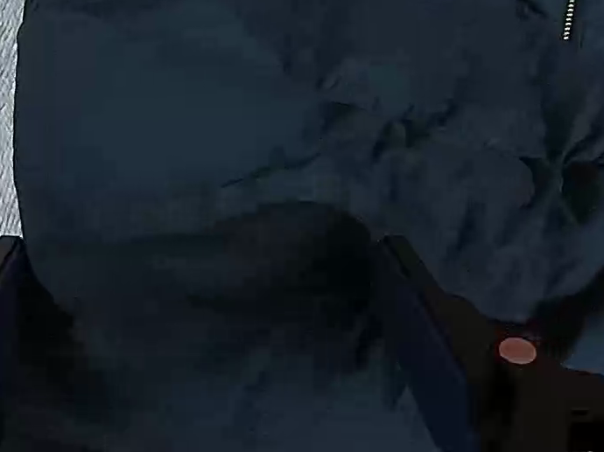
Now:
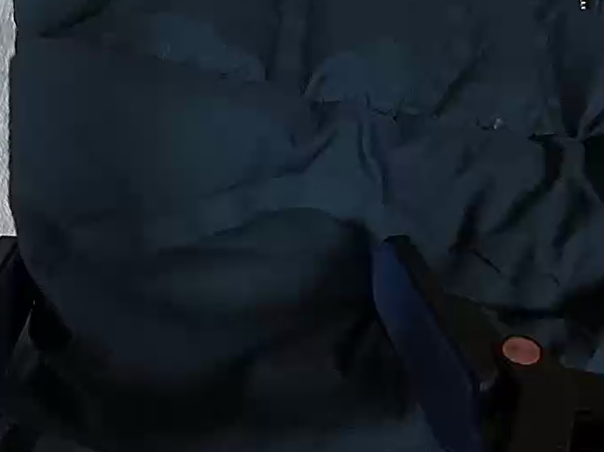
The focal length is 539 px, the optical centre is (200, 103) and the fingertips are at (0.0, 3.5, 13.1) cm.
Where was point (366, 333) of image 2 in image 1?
[359, 328]
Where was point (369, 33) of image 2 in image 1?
[380, 39]
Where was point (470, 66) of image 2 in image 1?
[468, 83]
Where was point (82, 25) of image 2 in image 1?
out of view
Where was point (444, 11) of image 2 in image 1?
[446, 26]
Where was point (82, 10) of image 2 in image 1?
out of view
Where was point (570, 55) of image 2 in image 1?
[557, 84]
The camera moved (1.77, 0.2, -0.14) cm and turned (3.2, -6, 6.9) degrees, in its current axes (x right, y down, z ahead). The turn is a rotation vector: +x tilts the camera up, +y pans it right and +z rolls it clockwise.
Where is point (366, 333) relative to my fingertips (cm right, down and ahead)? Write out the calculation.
Same point in image 1: (359, 328)
Lens distortion: large, but it mostly cancels out here
Corrected for the turn = (359, 328) rotated by (-3.2, 6, -6.9) degrees = (457, 348)
Disparity in x = 457 - 366 = 91 px
Pixels from centre = 457 - 200 = 257 px
Depth = (focal length * move right - pixels from centre * move ahead) / disparity = (539 * 1.77 - 257 * (-0.14)) / 91 = (954.03 - (-35.98)) / 91 = 990.01 / 91 = 10.9 cm
Right of the camera ≈ 3.7 cm
Down from the camera ≈ 5.2 cm
Offset = (right, down, depth) - fingertips = (3.7, 5.2, 10.9) - (0.0, 3.5, 13.1) = (3.7, 1.7, -2.2) cm
Between the fingers? maybe
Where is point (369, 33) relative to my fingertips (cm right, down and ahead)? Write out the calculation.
Same point in image 1: (380, 39)
Lens distortion: small
Corrected for the turn = (380, 39) rotated by (-3.2, 6, -6.9) degrees = (436, 42)
Disparity in x = 436 - 369 = 67 px
Pixels from centre = 436 - 200 = 236 px
Depth = (focal length * move right - pixels from centre * move ahead) / disparity = (539 * 1.77 - 236 * (-0.14)) / 67 = (954.03 - (-33.04)) / 67 = 987.07 / 67 = 14.7 cm
Right of the camera ≈ 4.8 cm
Down from the camera ≈ -2.0 cm
Offset = (right, down, depth) - fingertips = (4.8, -2.0, 14.7) - (0.0, 3.5, 13.1) = (4.8, -5.5, 1.6) cm
Between the fingers? no
